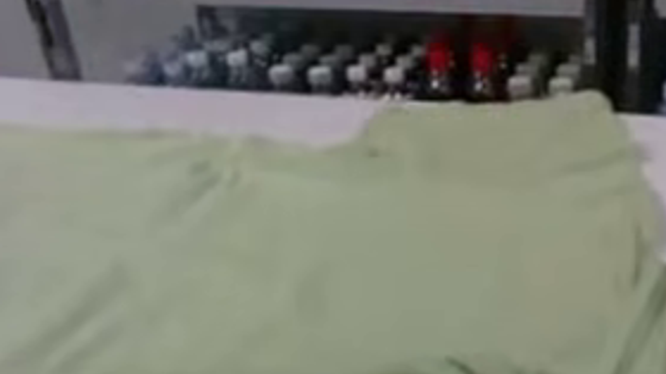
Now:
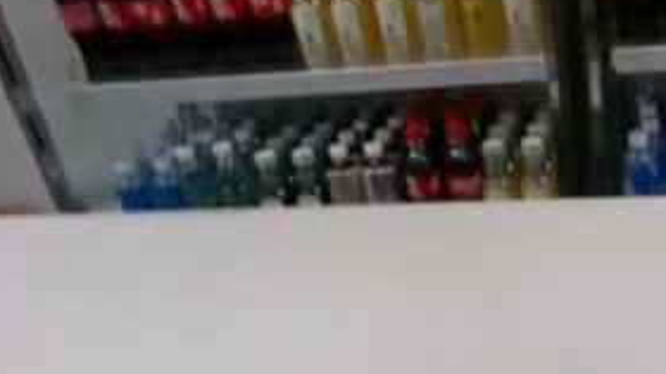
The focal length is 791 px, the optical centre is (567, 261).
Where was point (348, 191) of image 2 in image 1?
hidden
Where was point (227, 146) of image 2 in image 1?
[241, 56]
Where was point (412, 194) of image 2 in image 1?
hidden
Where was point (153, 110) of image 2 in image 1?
[170, 13]
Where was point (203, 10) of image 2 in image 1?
out of view
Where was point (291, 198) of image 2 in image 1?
hidden
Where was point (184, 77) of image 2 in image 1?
out of view
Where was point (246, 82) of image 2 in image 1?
out of view
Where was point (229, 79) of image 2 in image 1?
out of view
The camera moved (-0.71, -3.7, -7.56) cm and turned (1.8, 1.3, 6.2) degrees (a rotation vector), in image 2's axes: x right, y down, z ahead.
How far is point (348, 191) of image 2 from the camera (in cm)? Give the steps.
Match in image 1: hidden, so can't triangulate
Depth ≈ 142.5 cm
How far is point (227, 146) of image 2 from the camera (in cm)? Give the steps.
Match in image 1: (241, 56)
Lens distortion: small
Without the rotation = (241, 56) rotated by (-1.8, -1.3, -6.2) degrees = (203, 118)
Shift in y = 118 - 146 = -28 px
Pixels from centre = 118 - 261 = -143 px
Depth = (focal length * move down - pixels from centre * move ahead) / shift = (791 * (-3.7) - (-143) * (-7.56)) / (-28) = (-2926.7 - 1081.08) / (-28) = -4007.78 / (-28) = 143.1 cm
